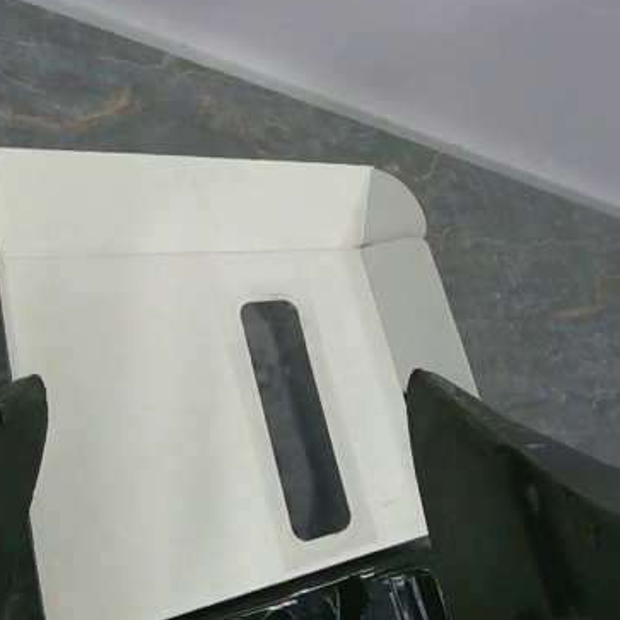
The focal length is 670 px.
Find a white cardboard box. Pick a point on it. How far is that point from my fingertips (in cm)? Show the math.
Where the fingertips would meet: at (226, 392), depth ~ 14.9 cm
White cardboard box: at (134, 255), depth ~ 41.2 cm
Ahead = object depth - fingertip depth = 41.2 - 14.9 = 26.3 cm
Right of the fingertips ~ -5.9 cm
Down from the fingertips ~ -5.1 cm
Straight-line distance = sqrt(ahead**2 + right**2 + down**2) = sqrt(26.3**2 + (-5.9)**2 + (-5.1)**2) = 27.4 cm
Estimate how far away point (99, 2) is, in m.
0.57
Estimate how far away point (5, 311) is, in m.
0.36
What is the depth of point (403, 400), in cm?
46.8
